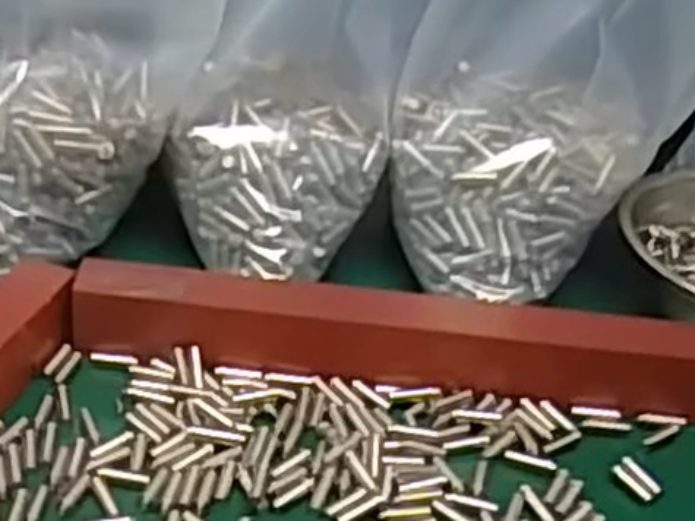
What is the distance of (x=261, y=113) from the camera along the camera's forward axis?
0.525 m

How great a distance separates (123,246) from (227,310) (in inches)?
4.06

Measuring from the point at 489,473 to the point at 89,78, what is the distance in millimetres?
261

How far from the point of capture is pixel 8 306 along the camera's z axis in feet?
1.484

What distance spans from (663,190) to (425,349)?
0.160 meters

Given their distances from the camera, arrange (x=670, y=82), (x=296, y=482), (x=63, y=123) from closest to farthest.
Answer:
(x=296, y=482), (x=63, y=123), (x=670, y=82)

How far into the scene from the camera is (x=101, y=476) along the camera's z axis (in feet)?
1.387

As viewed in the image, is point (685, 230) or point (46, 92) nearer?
point (46, 92)

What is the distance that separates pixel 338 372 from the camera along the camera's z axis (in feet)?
1.606

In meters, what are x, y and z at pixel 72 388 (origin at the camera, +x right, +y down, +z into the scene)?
(-0.119, 0.055, 0.463)

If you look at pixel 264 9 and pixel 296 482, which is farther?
pixel 264 9

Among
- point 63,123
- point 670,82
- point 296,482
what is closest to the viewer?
point 296,482

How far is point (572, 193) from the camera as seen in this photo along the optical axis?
0.524m

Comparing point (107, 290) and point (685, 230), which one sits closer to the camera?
point (107, 290)

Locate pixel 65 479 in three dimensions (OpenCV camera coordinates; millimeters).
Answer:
(-111, 86, 419)

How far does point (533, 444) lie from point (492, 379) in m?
0.037

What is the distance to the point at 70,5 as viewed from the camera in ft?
1.760

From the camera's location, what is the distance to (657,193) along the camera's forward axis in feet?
1.859

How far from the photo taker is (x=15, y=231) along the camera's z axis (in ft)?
1.662

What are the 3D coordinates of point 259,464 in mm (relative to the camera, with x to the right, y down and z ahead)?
(-36, 83, 438)

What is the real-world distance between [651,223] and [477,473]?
0.629 ft

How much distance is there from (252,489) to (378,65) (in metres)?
0.210

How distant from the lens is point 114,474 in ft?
1.393
